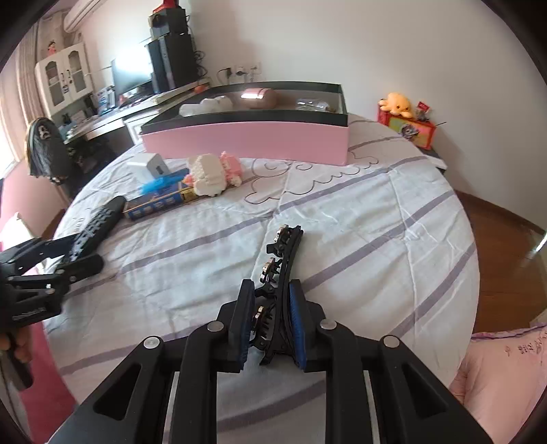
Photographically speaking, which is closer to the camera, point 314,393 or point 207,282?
point 314,393

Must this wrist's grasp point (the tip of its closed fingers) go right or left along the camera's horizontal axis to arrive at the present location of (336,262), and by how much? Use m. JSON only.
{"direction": "right", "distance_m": 0.042}

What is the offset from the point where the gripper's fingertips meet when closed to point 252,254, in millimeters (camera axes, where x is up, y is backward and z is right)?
(23, -13, -13)

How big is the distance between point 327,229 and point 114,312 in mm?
169

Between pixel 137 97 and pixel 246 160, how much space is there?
1.56 m

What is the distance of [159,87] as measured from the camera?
0.89 meters

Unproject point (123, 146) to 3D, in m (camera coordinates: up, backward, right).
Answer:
(0.914, -1.676, -1.519)

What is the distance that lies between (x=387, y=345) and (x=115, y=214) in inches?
9.30

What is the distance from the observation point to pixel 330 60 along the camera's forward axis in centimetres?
85.9

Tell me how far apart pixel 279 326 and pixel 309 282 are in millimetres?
36

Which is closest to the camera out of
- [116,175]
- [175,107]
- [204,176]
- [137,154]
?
[204,176]

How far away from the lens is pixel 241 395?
8.0 centimetres

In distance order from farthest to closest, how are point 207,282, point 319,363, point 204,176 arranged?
1. point 204,176
2. point 207,282
3. point 319,363

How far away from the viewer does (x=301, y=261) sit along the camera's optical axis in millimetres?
134

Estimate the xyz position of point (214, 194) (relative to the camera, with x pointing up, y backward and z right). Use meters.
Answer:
(0.037, -0.189, -0.051)

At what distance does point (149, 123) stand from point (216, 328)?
30.8 centimetres

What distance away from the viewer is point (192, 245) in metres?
0.15

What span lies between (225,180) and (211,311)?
0.392ft

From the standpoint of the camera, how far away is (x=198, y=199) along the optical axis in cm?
19.0

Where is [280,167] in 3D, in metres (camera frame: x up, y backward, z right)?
(0.069, -0.213, 0.012)

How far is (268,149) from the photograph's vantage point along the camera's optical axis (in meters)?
0.22

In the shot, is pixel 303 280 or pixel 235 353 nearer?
pixel 235 353

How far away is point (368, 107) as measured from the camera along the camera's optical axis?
3.301 feet

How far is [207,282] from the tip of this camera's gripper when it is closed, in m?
0.04

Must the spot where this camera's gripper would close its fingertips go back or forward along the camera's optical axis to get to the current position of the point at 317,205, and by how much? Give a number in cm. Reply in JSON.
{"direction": "forward", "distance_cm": 3.9}

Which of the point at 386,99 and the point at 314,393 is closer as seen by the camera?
the point at 314,393

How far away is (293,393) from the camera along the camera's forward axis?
0.262 ft
